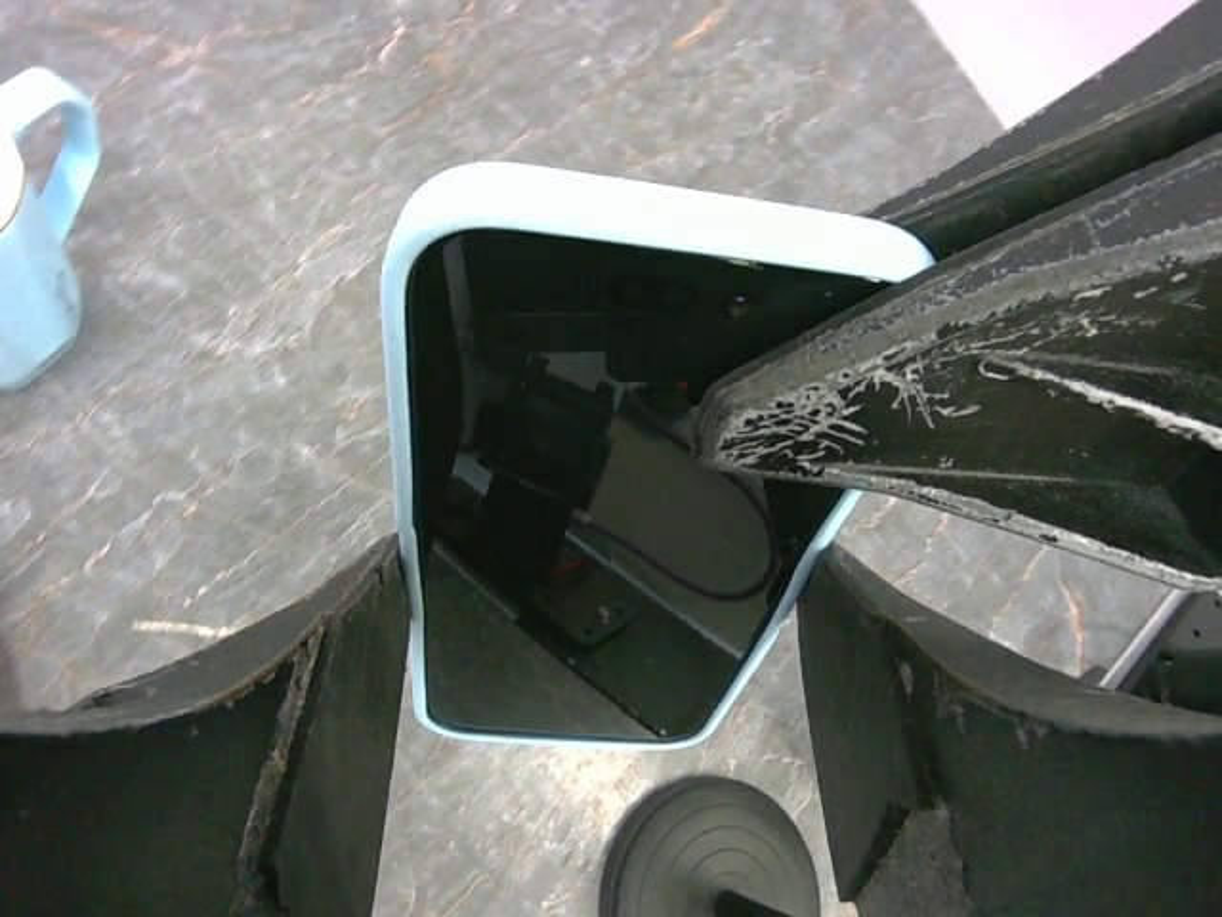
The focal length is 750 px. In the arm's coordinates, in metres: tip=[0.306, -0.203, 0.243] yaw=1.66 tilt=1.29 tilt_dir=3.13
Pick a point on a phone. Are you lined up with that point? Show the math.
Phone: at (604, 583)
Spot straight below the gripper: (613, 554)
Gap right in the image: about -0.005 m
Gap up in the image: about -0.009 m
Image right, in the arm's axes = (cos(yaw), sin(yaw)) = (cos(1.66), sin(1.66)) = (-0.089, 0.996)
Image up, in the arm's axes = (-sin(yaw), cos(yaw)) = (-0.996, -0.089)
Move = gap right * image right + gap up * image up = -0.005 * (-0.089, 0.996) + (-0.009) * (-0.996, -0.089) = (0.009, -0.004) m
Goal = tip + move = (0.306, -0.203) + (0.009, -0.004) = (0.315, -0.207) m
Distance to move = sqrt(0.009^2 + (-0.004)^2) = 0.010 m
Lined up (within 0.02 m)? 0.010 < 0.02, so yes
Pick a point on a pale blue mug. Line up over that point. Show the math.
Pale blue mug: at (41, 291)
Spot straight below the gripper: (613, 554)
Gap right in the image: about -0.174 m
Gap up in the image: about 0.126 m
Image right, in the arm's axes = (cos(yaw), sin(yaw)) = (cos(1.66), sin(1.66)) = (-0.089, 0.996)
Image up, in the arm's axes = (-sin(yaw), cos(yaw)) = (-0.996, -0.089)
Move = gap right * image right + gap up * image up = -0.174 * (-0.089, 0.996) + 0.126 * (-0.996, -0.089) = (-0.110, -0.185) m
Goal = tip + move = (0.306, -0.203) + (-0.110, -0.185) = (0.196, -0.388) m
Distance to move = sqrt((-0.110)^2 + (-0.185)^2) = 0.215 m
Lined up before the move (within 0.02 m)? 0.215 >= 0.02, so no
